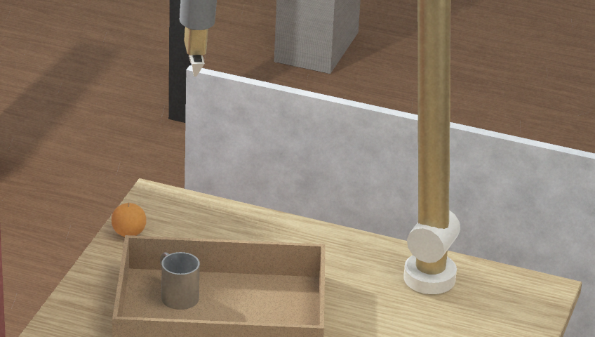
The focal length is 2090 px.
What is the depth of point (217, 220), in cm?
415.4
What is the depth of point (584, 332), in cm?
444.2
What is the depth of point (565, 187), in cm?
426.9
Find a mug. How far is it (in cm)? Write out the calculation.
Position in the image: (179, 280)
Opposite edges: (179, 252), (179, 309)
Apparent size = 309 - 252 = 57 px
Real size ~ 10.7 cm
Distance from the camera = focal length * real size / apparent size = 2090 * 10.7 / 57 = 392.3 cm
